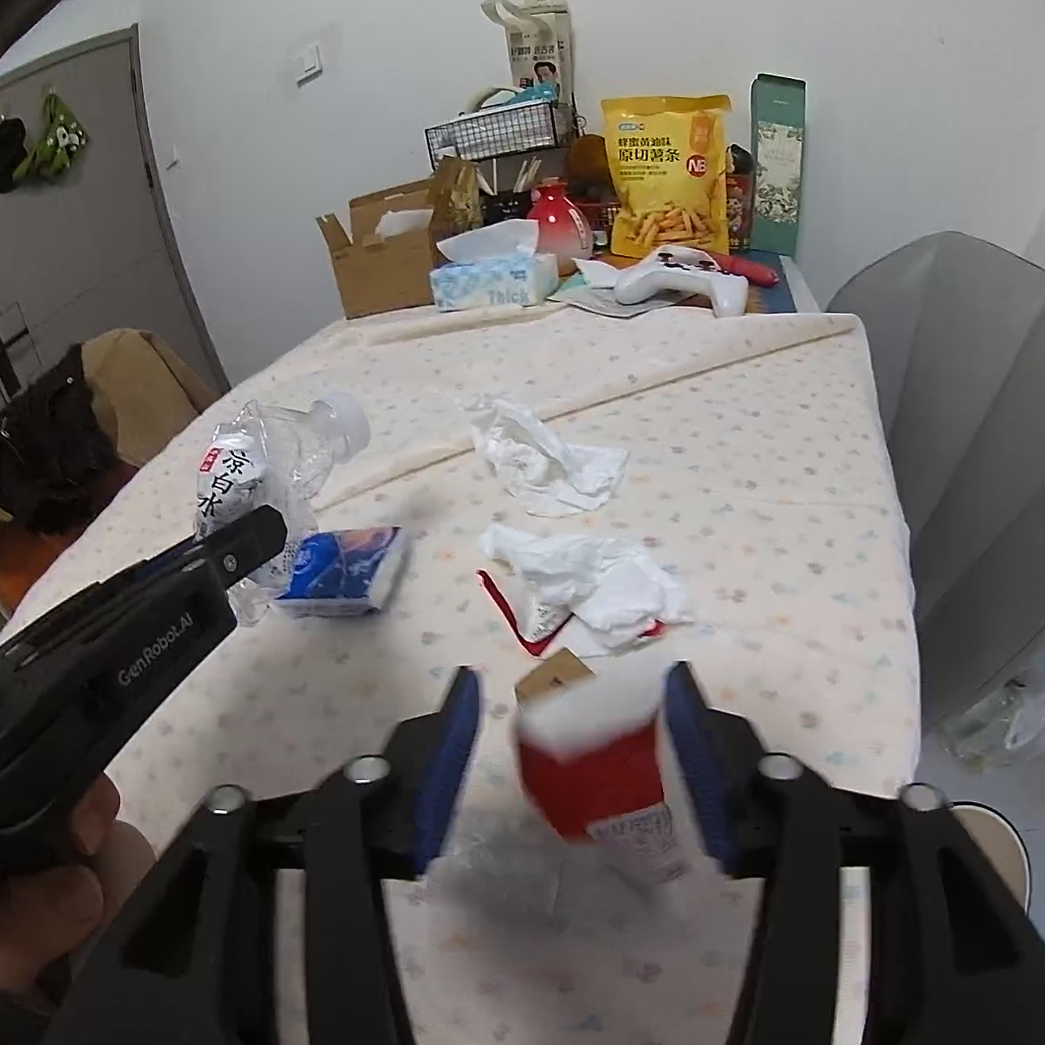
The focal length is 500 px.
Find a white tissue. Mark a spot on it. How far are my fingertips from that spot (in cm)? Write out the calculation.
Where the fingertips would meet: at (573, 683), depth ≈ 12.9 cm
White tissue: at (558, 478), depth ≈ 29.3 cm
Forward = object depth - fingertip depth = 29.3 - 12.9 = 16.4 cm
Right of the fingertips ≈ -0.7 cm
Down from the fingertips ≈ -7.7 cm
Straight-line distance = √(forward² + right² + down²) = √(16.4² + (-0.7)² + (-7.7)²) = 18.1 cm
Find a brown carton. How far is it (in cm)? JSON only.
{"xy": [377, 272], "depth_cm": 58.3}
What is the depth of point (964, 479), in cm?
44.2
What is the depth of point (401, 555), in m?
0.28
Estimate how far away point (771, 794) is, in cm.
6.9
